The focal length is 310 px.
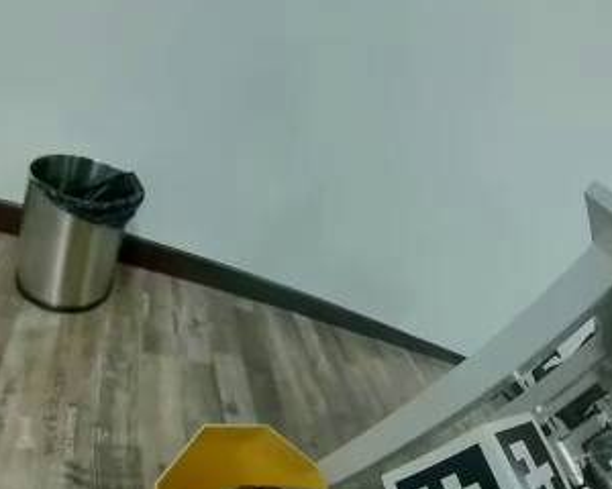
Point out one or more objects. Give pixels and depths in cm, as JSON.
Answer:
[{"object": "steel bin", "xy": [76, 235], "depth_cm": 52.1}]

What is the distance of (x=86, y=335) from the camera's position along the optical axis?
566 millimetres

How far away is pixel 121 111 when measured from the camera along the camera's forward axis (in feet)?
2.203

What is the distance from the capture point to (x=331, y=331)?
51.99 inches

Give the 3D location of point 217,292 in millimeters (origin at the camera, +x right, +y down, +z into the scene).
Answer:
(-305, 159, 1028)

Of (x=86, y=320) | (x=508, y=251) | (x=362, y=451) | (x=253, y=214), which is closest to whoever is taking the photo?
(x=362, y=451)

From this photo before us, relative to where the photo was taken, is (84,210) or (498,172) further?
(498,172)

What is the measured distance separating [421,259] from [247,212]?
80.0 centimetres

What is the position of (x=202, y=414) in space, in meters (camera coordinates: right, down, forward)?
(-0.228, 0.377, 0.589)

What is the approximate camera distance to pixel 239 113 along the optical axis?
79.2 centimetres

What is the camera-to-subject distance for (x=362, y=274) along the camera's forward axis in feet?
4.180

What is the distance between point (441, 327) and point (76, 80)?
195.5cm

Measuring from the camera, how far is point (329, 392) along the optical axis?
952 mm

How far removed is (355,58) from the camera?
81.7 cm

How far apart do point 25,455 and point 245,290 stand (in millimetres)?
851

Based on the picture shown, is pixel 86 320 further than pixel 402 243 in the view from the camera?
No

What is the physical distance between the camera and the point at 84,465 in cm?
34.2

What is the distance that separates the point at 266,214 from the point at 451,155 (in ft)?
2.254
